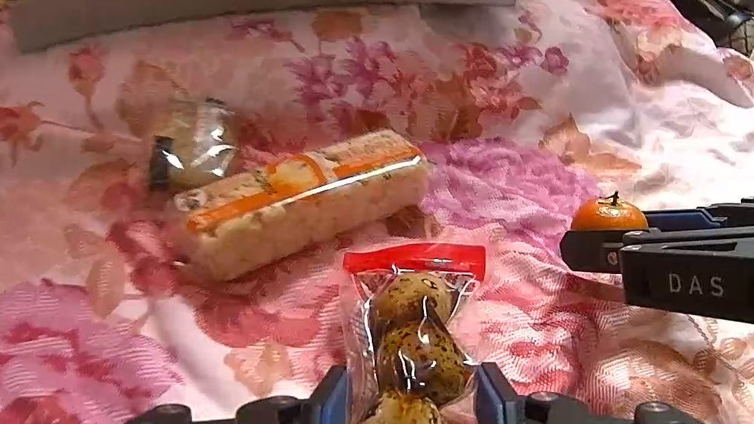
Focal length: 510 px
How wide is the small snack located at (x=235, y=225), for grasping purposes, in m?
0.041 m
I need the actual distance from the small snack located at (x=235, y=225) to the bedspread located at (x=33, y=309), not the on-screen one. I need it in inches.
4.0 in
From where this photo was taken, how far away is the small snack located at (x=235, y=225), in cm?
19.8 cm
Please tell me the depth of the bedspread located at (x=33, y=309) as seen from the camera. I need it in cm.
17.3 cm
